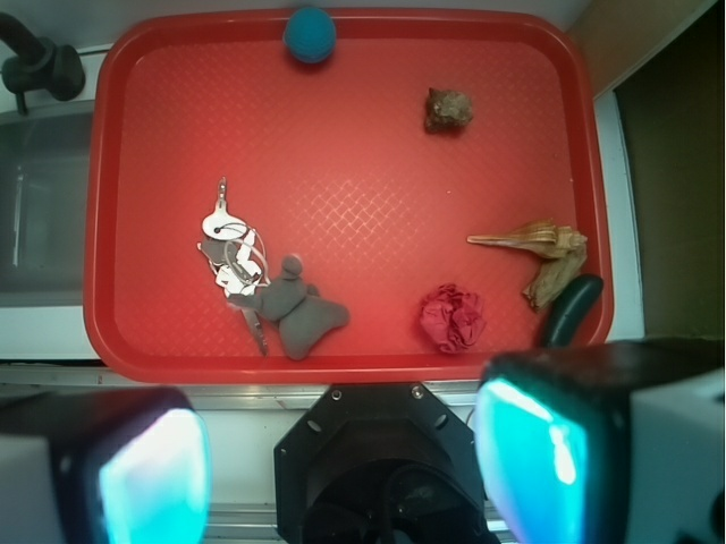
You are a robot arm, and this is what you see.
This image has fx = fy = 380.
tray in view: yes
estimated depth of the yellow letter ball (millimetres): yellow letter ball not found
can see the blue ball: yes
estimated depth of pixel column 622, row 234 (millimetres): 321
